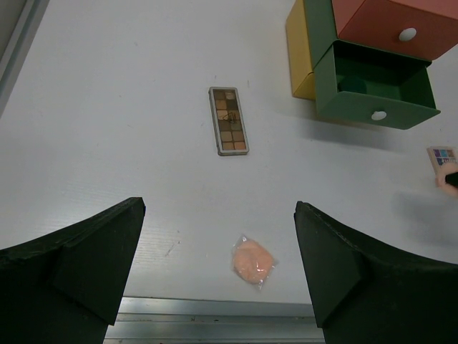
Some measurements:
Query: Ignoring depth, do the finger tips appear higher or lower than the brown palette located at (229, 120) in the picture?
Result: lower
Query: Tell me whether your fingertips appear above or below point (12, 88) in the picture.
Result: below
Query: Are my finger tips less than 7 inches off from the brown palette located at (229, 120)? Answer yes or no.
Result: no
